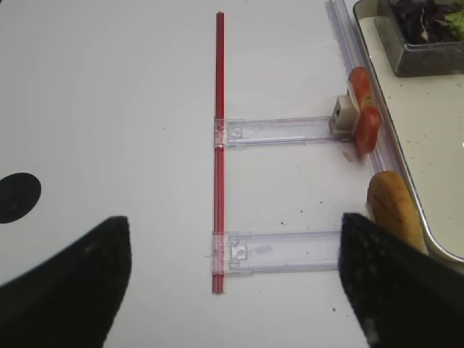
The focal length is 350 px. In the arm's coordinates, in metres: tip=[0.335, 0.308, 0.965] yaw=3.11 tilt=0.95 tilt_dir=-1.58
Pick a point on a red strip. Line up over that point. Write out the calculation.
Red strip: at (220, 209)
Where the gripper would land: (241, 329)
Error right in the image ≈ -0.019 m
Error up in the image ≈ 0.109 m
Image right, in the arm's axes = (cos(yaw), sin(yaw)) = (cos(3.11), sin(3.11)) = (-1.000, 0.032)
Image up, in the arm's axes = (-sin(yaw), cos(yaw)) = (-0.032, -1.000)
Move = error right * image right + error up * image up = -0.019 * (-1.000, 0.032) + 0.109 * (-0.032, -1.000) = (0.016, -0.110) m
New position = tip + move = (0.335, 0.308) + (0.016, -0.110) = (0.351, 0.198) m
Distance to move = sqrt(0.016^2 + (-0.110)^2) = 0.111 m
Lined up before moving (within 0.02 m)? 0.111 >= 0.02, so no
